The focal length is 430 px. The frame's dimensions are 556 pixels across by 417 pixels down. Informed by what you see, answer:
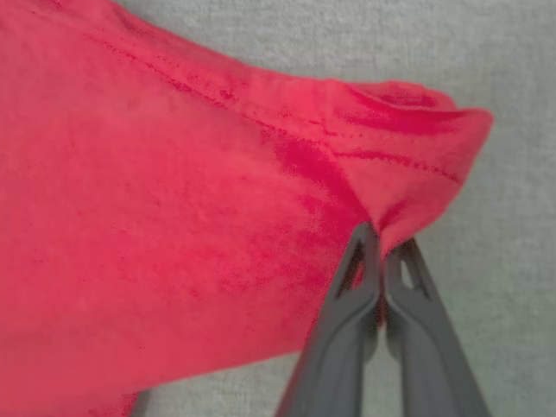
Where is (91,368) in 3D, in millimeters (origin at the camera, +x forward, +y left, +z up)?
(163, 64, -56)

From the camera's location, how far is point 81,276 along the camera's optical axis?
0.547 feet

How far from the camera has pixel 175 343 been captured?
0.160 m

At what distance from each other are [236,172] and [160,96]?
39 millimetres

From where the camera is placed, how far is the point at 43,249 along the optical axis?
0.170 m

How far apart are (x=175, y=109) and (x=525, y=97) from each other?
125 millimetres

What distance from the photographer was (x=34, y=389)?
165mm

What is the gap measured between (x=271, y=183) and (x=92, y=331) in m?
0.082

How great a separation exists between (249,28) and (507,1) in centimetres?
9.5

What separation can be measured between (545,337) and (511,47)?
0.349 feet

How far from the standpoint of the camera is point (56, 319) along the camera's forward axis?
168 millimetres

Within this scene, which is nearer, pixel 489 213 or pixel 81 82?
pixel 489 213

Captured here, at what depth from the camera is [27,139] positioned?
171mm

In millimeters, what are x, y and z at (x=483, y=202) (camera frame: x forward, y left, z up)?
(139, -72, 2)

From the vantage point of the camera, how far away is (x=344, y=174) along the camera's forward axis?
0.446 feet

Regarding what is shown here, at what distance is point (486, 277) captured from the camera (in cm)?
13.7

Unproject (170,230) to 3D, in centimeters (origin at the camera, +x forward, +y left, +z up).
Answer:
(16.2, 3.7, -0.8)

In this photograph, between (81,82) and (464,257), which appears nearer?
(464,257)

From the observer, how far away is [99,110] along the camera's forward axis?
0.539 feet

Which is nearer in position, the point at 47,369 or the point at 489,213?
the point at 489,213
